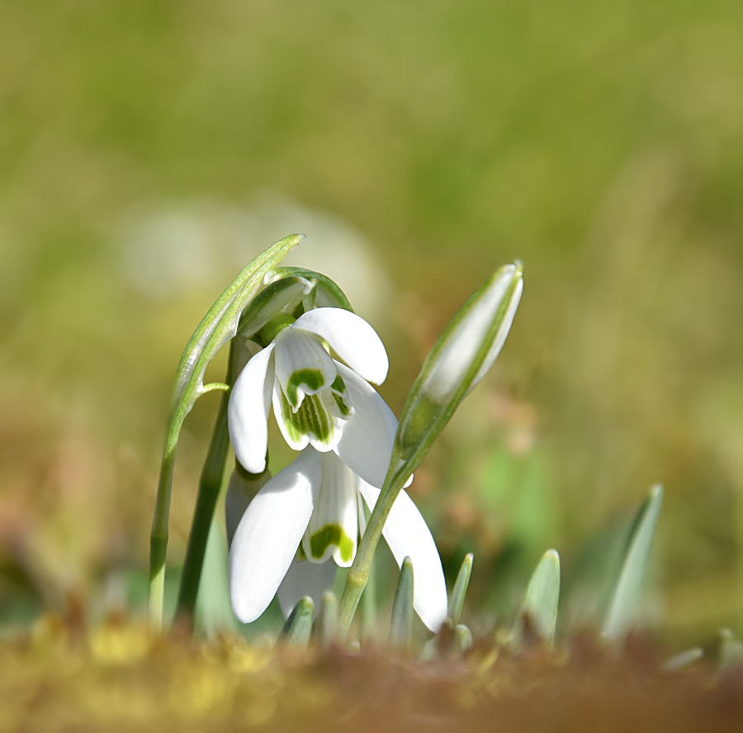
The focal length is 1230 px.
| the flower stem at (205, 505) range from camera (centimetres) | 17.4 |
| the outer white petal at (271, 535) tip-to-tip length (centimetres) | 2.4 |
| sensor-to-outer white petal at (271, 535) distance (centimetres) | 15.8 |
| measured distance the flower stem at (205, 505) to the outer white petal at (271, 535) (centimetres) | 1.9 |
